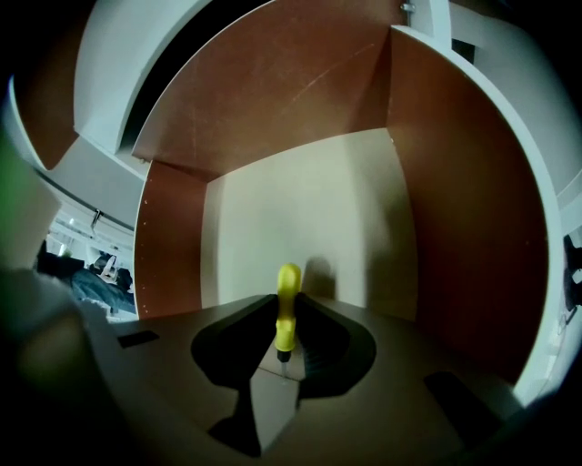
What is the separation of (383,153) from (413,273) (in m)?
0.114

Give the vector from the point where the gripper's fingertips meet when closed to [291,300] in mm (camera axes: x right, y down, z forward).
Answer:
(8, 8, 0)

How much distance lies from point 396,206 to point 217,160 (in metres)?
0.216

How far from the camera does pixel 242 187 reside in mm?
176

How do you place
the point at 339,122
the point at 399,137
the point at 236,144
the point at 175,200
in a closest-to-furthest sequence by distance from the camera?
the point at 399,137, the point at 339,122, the point at 236,144, the point at 175,200

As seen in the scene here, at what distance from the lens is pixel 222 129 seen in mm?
116

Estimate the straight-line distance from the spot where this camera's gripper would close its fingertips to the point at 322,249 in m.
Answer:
0.052

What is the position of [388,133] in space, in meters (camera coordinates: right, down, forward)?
(0.103, -0.099, 0.108)

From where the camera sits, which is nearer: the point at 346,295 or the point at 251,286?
the point at 346,295

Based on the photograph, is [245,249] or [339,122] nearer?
[339,122]

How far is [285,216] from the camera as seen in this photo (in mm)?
144

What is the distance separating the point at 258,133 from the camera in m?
0.128

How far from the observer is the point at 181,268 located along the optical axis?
16.4cm

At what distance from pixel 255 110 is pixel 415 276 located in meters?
0.200

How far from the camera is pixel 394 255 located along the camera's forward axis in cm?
9.8

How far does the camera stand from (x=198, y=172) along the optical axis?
0.183 m

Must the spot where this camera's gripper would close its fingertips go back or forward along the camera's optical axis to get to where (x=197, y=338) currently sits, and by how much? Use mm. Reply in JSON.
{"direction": "back", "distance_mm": 66}

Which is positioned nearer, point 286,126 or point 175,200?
point 286,126

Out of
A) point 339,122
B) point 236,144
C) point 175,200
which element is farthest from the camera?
point 175,200

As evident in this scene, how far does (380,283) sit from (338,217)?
69 millimetres

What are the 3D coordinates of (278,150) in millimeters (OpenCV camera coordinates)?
(-15, -96, 156)

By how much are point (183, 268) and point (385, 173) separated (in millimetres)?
275

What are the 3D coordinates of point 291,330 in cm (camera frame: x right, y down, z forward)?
(0.1, 9.4, 10.8)

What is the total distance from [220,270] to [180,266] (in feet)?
0.207

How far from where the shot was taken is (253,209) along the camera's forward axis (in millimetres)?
163

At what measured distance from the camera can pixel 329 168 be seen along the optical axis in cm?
13.1

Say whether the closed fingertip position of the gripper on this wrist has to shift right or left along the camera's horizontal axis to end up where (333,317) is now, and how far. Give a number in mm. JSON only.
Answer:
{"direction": "right", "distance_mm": 30}
